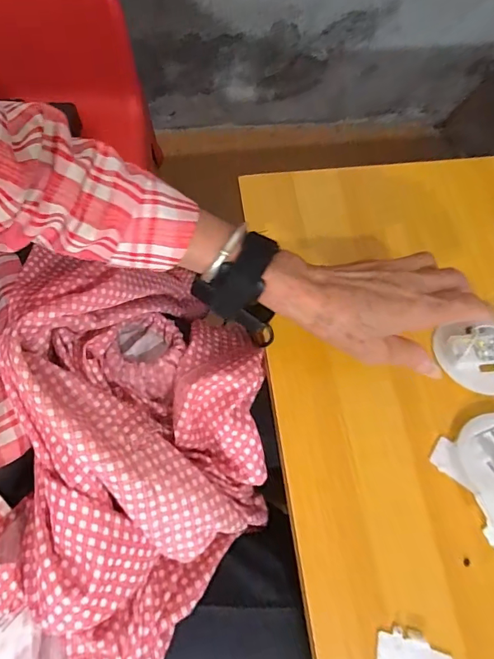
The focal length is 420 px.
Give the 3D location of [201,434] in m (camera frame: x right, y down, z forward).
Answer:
(-0.047, 0.080, 0.383)

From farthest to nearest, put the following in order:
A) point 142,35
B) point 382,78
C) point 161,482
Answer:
point 382,78
point 142,35
point 161,482

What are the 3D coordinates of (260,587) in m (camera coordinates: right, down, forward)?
(-0.001, 0.188, 0.387)

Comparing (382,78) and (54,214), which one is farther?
(382,78)

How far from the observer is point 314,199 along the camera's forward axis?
444 mm

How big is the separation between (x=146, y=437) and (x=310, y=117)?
36.55 inches

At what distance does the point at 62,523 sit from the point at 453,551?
28.2 centimetres

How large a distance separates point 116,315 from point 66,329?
4.5 cm

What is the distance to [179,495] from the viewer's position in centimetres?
33.2

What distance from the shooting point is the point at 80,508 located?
300mm

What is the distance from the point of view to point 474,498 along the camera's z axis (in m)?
0.391

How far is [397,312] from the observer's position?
32.2cm

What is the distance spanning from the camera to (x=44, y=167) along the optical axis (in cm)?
24.4

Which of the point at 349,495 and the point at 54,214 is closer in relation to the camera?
the point at 54,214

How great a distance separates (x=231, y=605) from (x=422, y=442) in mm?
194

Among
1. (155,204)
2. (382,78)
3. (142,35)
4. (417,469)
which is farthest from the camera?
(382,78)

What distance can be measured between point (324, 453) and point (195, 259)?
209mm

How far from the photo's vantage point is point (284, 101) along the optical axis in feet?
3.042

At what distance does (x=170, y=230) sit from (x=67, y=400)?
0.153 m

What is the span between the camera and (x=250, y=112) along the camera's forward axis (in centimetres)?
94.7

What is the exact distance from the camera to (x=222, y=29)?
71.2 centimetres

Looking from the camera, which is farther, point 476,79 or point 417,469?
point 476,79

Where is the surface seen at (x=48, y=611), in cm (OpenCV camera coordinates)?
(-13.4, 17.4, 29.4)
